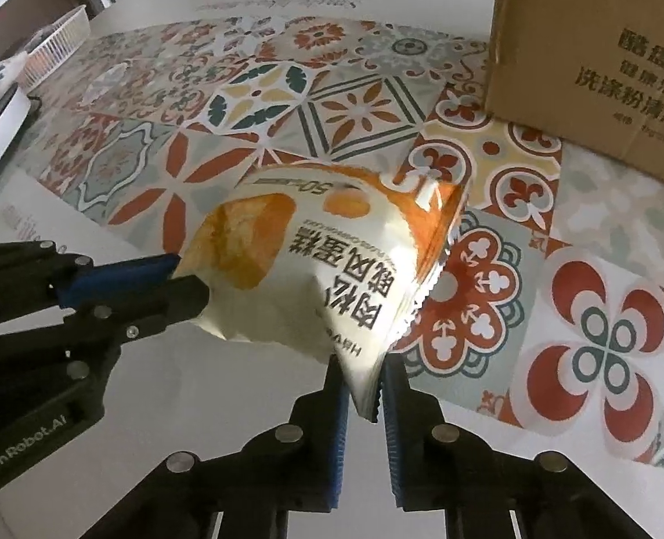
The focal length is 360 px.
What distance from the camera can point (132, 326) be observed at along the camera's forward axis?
0.105 m

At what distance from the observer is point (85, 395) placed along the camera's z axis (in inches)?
2.91

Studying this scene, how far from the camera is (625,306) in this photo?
5.42 inches

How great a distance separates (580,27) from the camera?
4.50 inches

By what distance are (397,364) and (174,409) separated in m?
0.116

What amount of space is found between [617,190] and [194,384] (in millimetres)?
267

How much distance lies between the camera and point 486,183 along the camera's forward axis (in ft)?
0.600

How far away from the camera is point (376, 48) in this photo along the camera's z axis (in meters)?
0.260

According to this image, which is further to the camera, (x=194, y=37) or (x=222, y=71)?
(x=194, y=37)

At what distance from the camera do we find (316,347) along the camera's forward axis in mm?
114

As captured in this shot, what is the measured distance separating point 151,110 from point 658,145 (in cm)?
39.8

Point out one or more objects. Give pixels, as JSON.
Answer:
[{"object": "white basket", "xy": [57, 43]}]

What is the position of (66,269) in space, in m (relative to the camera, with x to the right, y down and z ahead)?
(-0.106, 0.000, 0.113)

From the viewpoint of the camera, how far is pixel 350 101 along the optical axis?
9.05 inches

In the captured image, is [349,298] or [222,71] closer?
[349,298]

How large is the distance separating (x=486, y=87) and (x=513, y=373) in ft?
0.540

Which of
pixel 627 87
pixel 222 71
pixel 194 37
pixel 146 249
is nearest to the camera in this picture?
pixel 627 87

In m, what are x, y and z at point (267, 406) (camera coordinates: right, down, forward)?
(-0.030, 0.061, 0.151)
